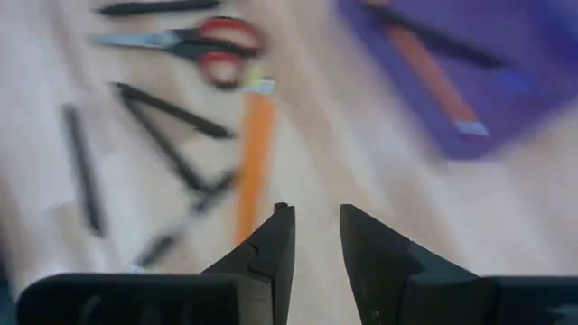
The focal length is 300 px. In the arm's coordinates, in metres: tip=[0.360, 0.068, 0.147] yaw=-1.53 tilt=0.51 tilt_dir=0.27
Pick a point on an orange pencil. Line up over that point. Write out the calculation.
Orange pencil: pixel (256, 162)
Going straight down, the gripper lands at: (324, 209)
Error right in the image ~ -0.063 m
Error up in the image ~ 0.044 m
Image right, in the arm's axes = (cos(yaw), sin(yaw)) = (cos(-1.53), sin(-1.53)) = (0.041, -0.999)
Image up, in the arm's axes = (-sin(yaw), cos(yaw)) = (0.999, 0.041)
Move = error right * image right + error up * image up = -0.063 * (0.041, -0.999) + 0.044 * (0.999, 0.041) = (0.041, 0.065) m
Target = tip + move = (0.360, 0.068) + (0.041, 0.065) = (0.401, 0.133) m
Distance to move = sqrt(0.041**2 + 0.065**2) = 0.077 m
Already lined up (within 0.02 m)? 0.077 >= 0.02, so no
